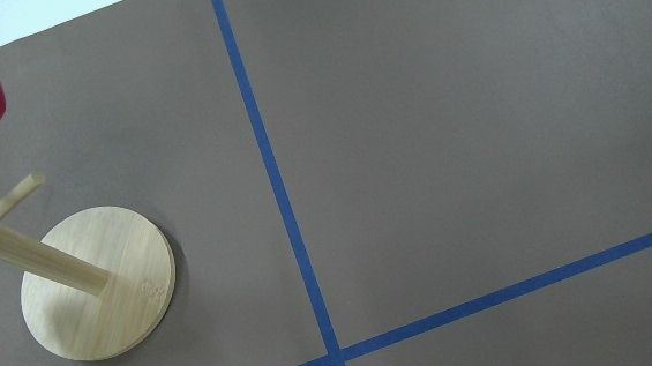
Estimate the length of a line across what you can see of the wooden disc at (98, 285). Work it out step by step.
Real span ≈ 12.6 cm
Edge pixels: (62, 356), (136, 213)
Span in pixels = √((136 − 62)² + (356 − 213)²) = 161 px
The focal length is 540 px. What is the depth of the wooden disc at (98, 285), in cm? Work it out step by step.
Distance = focal length × real span ÷ span in pixels = 540 × 12.6 ÷ 161 = 42.3 cm
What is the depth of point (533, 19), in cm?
47.9
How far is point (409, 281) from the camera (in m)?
0.425
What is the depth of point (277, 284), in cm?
43.3
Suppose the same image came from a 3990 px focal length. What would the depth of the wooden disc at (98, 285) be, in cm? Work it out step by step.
Distance = focal length × real span ÷ span in pixels = 3990 × 12.6 ÷ 161 = 312.3 cm
